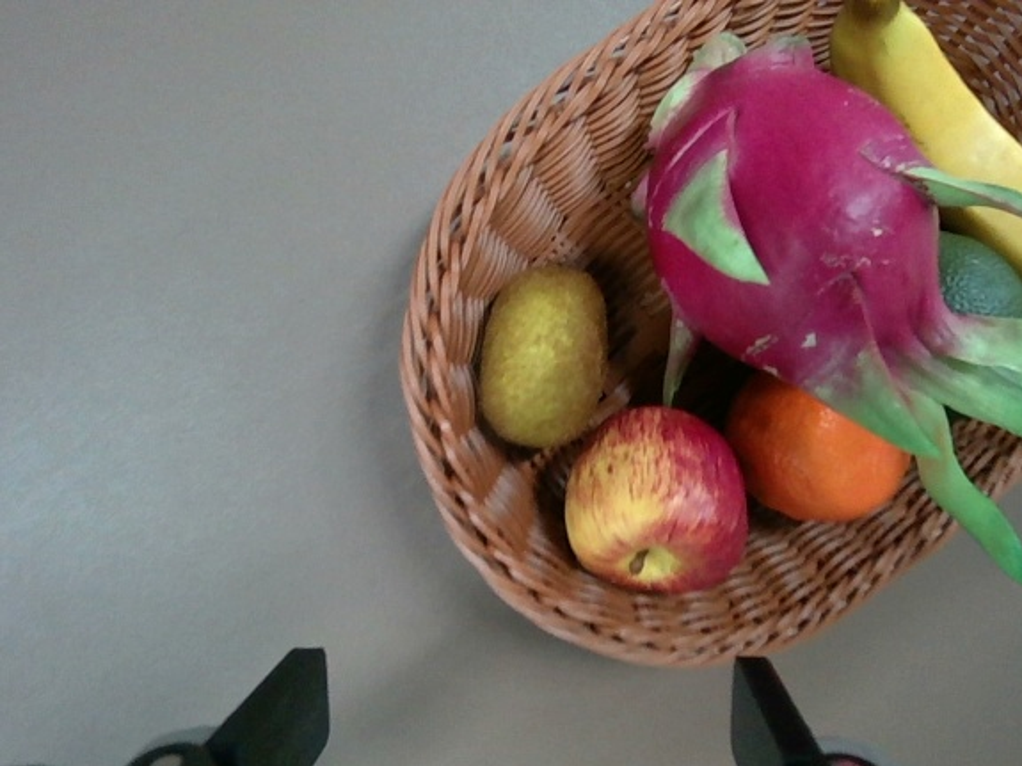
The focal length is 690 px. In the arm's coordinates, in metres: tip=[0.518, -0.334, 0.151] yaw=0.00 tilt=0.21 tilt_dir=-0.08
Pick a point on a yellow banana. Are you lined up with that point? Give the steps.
Yellow banana: pixel (994, 159)
Spot straight below the gripper: (495, 576)
Gap right in the image ~ 0.214 m
Gap up in the image ~ 0.160 m
Image right, in the arm's axes = (cos(yaw), sin(yaw)) = (cos(0.00), sin(0.00)) = (1.000, 0.000)
Image up, in the arm's axes = (-sin(yaw), cos(yaw)) = (0.000, 1.000)
Move = gap right * image right + gap up * image up = 0.214 * (1.000, 0.000) + 0.160 * (0.000, 1.000) = (0.214, 0.160) m
Goal = tip + move = (0.518, -0.334) + (0.214, 0.160) = (0.732, -0.174) m
Distance to move = sqrt(0.214**2 + 0.160**2) = 0.267 m
Lined up (within 0.02 m)? 0.267 >= 0.02, so no
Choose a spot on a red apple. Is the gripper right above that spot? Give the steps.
Red apple: pixel (654, 500)
Spot straight below the gripper: (495, 576)
Gap right in the image ~ 0.057 m
Gap up in the image ~ 0.029 m
Image right, in the arm's axes = (cos(yaw), sin(yaw)) = (cos(0.00), sin(0.00)) = (1.000, 0.000)
Image up, in the arm's axes = (-sin(yaw), cos(yaw)) = (0.000, 1.000)
Move = gap right * image right + gap up * image up = 0.057 * (1.000, 0.000) + 0.029 * (0.000, 1.000) = (0.057, 0.029) m
Goal = tip + move = (0.518, -0.334) + (0.057, 0.029) = (0.575, -0.305) m
Distance to move = sqrt(0.057**2 + 0.029**2) = 0.064 m
Lined up (within 0.02 m)? 0.064 >= 0.02, so no
